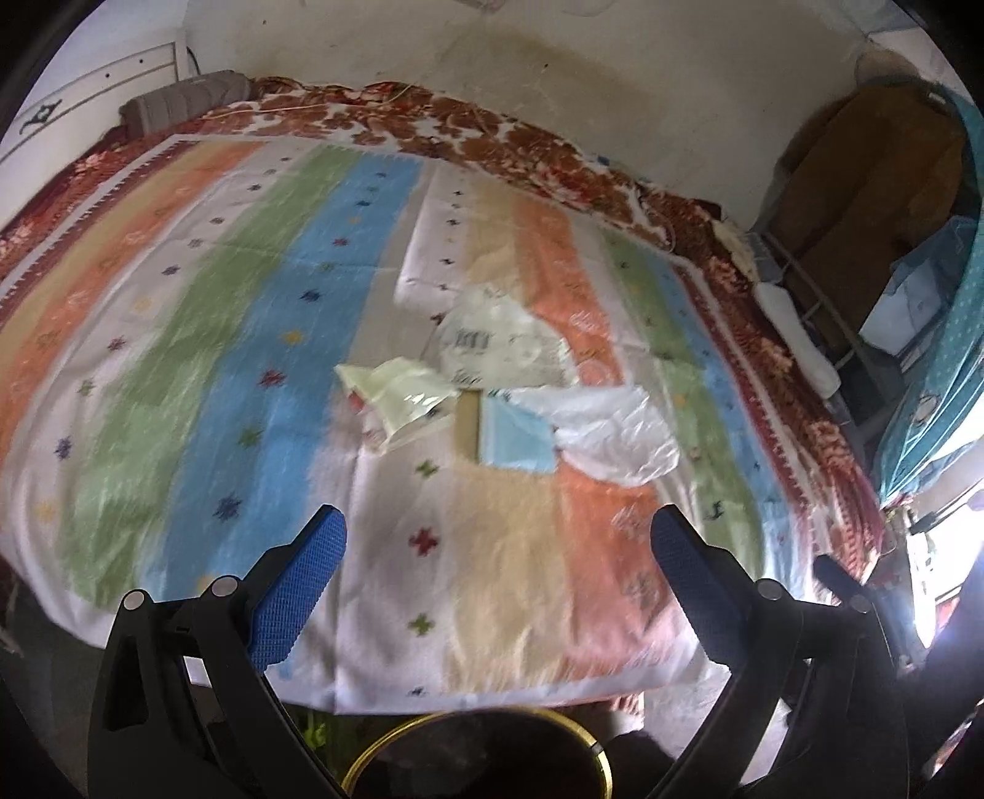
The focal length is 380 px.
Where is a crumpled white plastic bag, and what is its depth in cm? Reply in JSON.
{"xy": [615, 431], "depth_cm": 28.2}
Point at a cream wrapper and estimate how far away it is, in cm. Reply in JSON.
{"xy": [400, 400], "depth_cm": 25.5}
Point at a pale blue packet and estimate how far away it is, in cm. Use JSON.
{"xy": [514, 440], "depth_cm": 32.3}
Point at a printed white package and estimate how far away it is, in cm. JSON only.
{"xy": [499, 345], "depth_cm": 31.3}
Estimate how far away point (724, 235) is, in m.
0.954
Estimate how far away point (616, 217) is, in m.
0.842
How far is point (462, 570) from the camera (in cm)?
24.6
